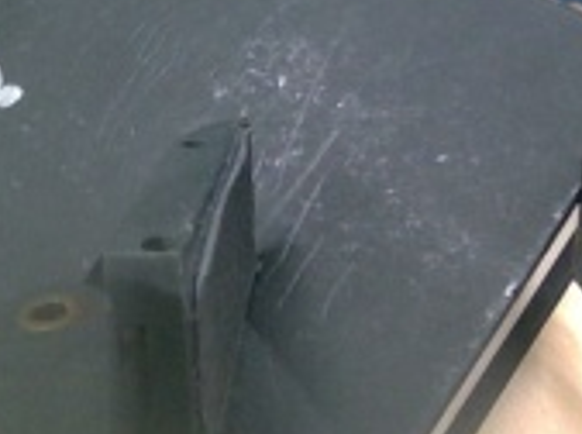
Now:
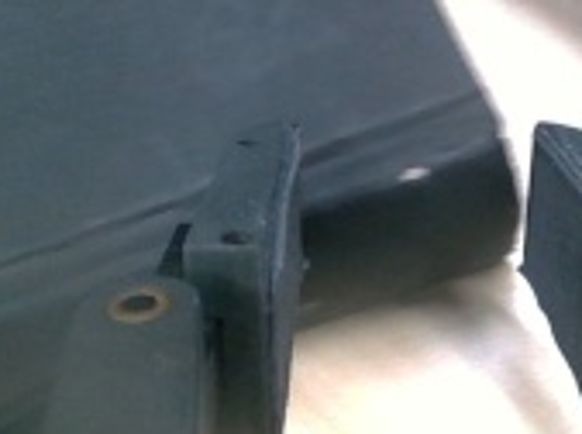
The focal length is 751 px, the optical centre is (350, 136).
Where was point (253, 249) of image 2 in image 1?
[174, 255]
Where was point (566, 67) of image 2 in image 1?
hidden
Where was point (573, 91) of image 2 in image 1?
hidden
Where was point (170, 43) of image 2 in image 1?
[106, 53]
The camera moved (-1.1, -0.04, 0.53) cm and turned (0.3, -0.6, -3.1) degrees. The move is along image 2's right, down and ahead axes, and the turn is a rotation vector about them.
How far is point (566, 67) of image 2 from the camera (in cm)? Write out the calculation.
Match in image 1: hidden, so can't triangulate
Estimated depth ≈ 16.0 cm
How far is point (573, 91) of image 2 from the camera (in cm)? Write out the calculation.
Match in image 1: hidden, so can't triangulate
Estimated depth ≈ 15.6 cm
